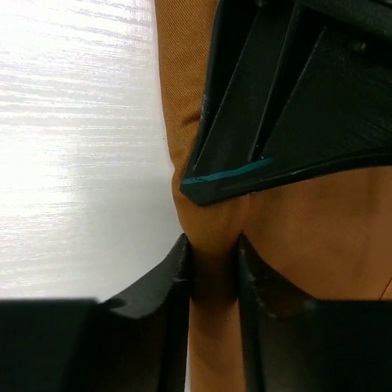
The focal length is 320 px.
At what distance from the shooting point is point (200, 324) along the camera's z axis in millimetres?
146

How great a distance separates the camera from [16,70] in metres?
0.123

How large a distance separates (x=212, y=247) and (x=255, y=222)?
32mm

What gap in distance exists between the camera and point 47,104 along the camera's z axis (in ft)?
0.418

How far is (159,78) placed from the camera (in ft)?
0.443

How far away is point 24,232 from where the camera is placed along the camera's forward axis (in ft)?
0.448

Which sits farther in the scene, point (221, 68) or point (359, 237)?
point (359, 237)

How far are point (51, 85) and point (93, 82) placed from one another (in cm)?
1.5

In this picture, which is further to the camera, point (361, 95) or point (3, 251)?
point (3, 251)

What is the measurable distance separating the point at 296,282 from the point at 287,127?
0.109 m

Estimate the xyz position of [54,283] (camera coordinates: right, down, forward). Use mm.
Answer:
(-62, 39, 144)

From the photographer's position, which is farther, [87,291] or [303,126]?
[87,291]

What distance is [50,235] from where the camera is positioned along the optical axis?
0.457 ft

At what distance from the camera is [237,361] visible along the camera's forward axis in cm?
15.5

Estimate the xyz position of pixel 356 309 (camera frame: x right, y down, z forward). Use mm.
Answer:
(17, 12, 33)

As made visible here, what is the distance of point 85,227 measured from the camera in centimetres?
14.2

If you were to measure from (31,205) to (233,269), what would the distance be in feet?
0.291

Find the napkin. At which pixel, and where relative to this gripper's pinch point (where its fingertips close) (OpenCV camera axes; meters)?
(341, 220), offset (0.072, -0.007, 0.022)
